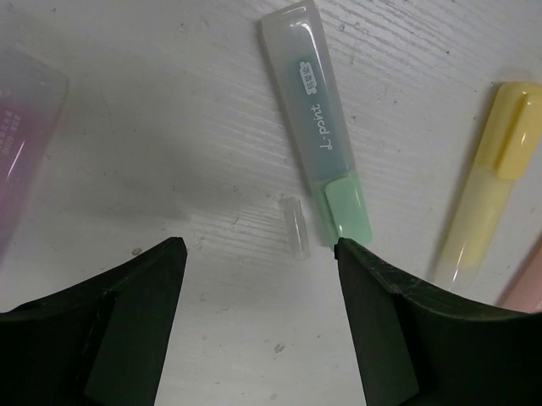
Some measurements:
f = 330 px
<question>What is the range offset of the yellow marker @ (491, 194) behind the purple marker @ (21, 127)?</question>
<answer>~41 millimetres</answer>
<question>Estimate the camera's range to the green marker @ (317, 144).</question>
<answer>~149 millimetres</answer>
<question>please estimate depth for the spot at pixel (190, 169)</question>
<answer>~154 millimetres</answer>
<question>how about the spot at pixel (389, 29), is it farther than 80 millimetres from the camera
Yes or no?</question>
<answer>yes</answer>
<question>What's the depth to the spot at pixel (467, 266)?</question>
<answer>~189 millimetres</answer>
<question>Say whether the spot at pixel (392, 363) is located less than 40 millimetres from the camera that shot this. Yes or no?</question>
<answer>no</answer>
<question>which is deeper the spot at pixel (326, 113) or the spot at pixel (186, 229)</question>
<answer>the spot at pixel (186, 229)</answer>
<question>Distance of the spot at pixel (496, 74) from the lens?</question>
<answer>~155 millimetres</answer>
